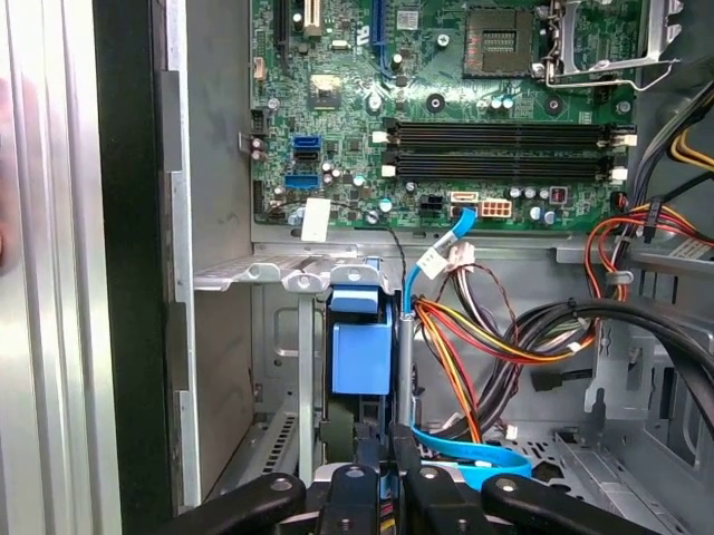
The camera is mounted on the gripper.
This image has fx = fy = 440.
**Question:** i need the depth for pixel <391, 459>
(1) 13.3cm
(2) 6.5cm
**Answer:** 1

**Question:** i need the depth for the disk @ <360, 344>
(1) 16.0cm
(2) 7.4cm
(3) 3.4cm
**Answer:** 1

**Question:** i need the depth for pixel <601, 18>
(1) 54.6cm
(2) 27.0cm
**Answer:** 2

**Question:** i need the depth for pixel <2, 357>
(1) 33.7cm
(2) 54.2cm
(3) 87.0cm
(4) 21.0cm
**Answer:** 1

